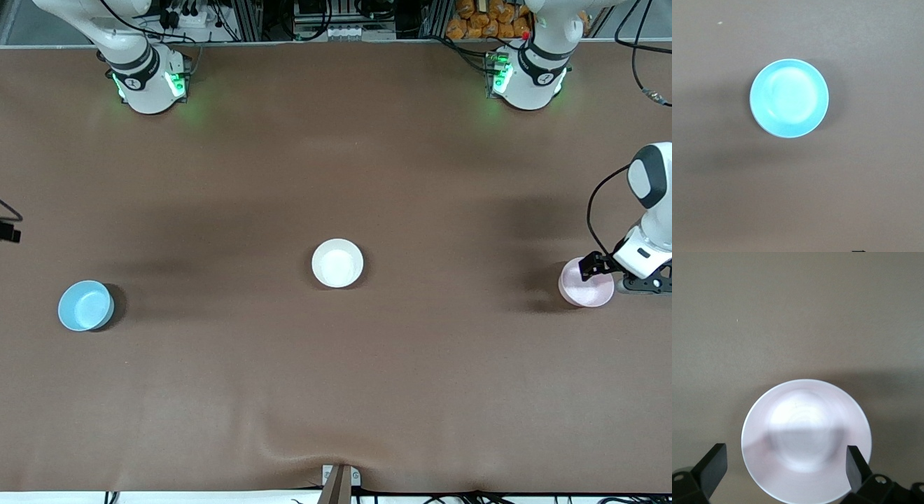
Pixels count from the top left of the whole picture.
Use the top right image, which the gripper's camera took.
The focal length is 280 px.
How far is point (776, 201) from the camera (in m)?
0.528
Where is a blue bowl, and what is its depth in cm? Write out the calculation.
Location: (790, 98)
Edge pixels: (749, 98), (828, 98)
Span in the image = 828 - 749 = 79 px
Actual span ~ 12.5 cm
Distance = focal length * actual span / span in the image = 280 * 12.5 / 79 = 44.3 cm
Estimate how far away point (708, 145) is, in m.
0.495
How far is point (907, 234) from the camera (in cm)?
54.5
